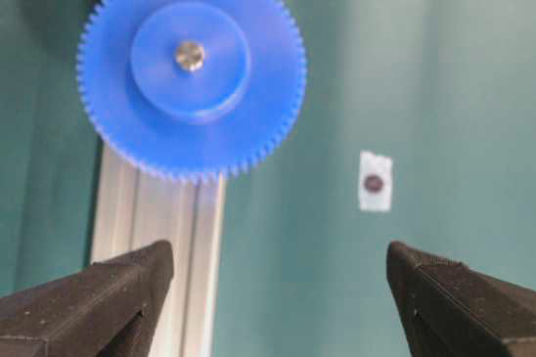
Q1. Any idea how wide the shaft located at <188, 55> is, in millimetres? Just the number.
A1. 12

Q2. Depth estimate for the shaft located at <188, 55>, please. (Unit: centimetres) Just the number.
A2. 25.4

